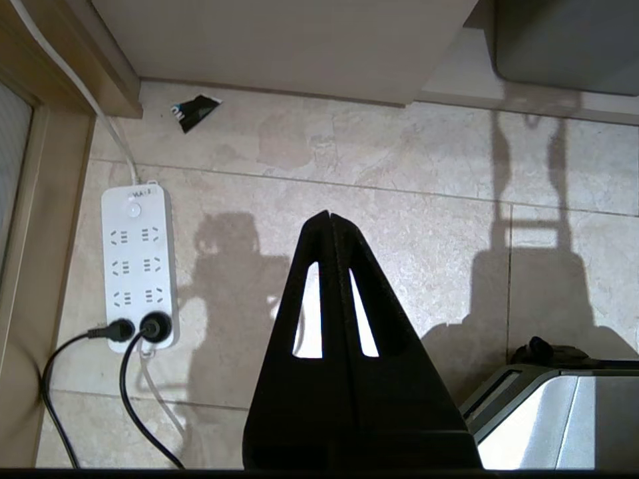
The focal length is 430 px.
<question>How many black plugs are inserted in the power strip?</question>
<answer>Two</answer>
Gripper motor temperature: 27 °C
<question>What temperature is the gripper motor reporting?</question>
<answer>The gripper motor is reporting 27 °C.</answer>
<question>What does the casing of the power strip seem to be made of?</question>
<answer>The casing seems to be made of plastic.</answer>
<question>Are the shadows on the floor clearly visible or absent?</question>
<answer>Clearly visible</answer>
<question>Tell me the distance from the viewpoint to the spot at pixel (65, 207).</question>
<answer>Depth: 565 mm.</answer>
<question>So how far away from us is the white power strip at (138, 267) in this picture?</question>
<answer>The camera is 562 mm from the white power strip at (138, 267).</answer>
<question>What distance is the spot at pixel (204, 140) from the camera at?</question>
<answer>Depth: 628 mm.</answer>
